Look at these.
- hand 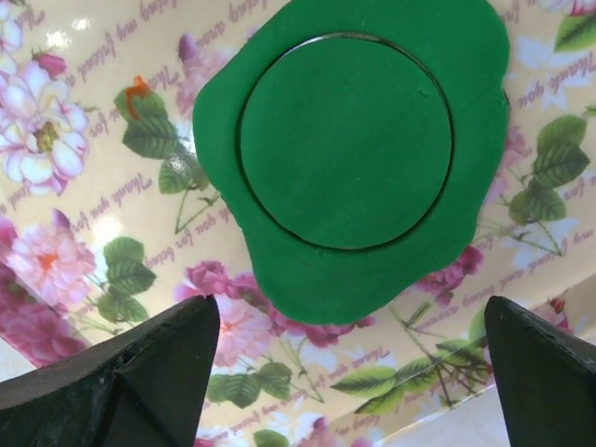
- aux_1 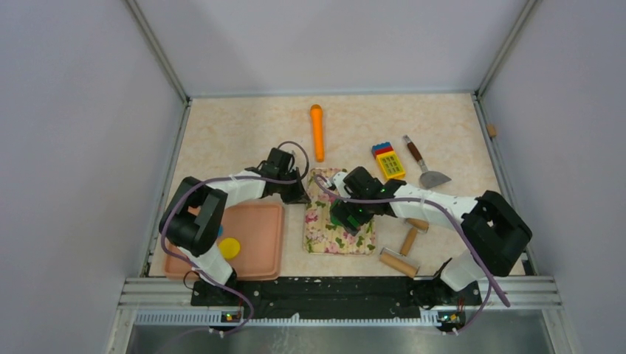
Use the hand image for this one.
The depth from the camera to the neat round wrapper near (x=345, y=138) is 143 mm.
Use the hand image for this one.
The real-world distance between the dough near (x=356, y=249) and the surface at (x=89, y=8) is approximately 106 mm.
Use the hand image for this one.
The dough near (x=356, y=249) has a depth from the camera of 156 mm.
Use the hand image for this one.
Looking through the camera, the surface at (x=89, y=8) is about 146 mm away.
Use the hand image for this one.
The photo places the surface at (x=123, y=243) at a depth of 173 mm.
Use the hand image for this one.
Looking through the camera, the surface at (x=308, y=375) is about 183 mm away.
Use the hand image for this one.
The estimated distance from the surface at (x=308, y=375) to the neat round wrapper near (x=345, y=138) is 94 mm.
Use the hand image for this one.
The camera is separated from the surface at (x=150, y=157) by 159 mm.
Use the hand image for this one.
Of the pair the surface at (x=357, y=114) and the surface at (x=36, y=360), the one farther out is the surface at (x=36, y=360).
